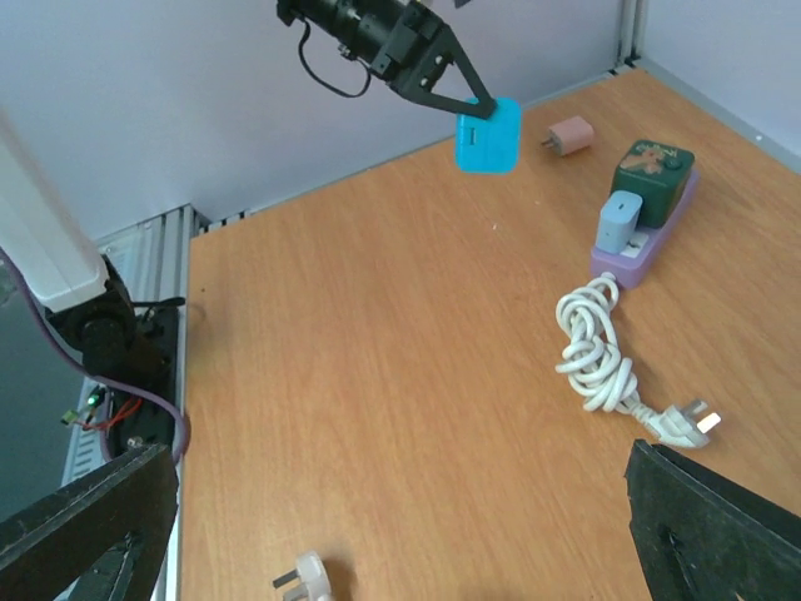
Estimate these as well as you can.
Query: How wide must the gripper open to fit around the pink plug at (571, 134)? Tell me briefly.
Result: Roughly 42 millimetres.
Query: So how long's the light-blue plug at (621, 209)? Tell me briefly.
Result: Roughly 58 millimetres.
Query: In this picture, how far from the camera is the light-blue plug at (621, 209)? Answer in a sentence.
Result: I'd say 452 millimetres.
Query: Tell me the distance between the pink plug at (571, 134) and the light-blue plug at (621, 209). Tell me briefly.
Result: Roughly 200 millimetres.
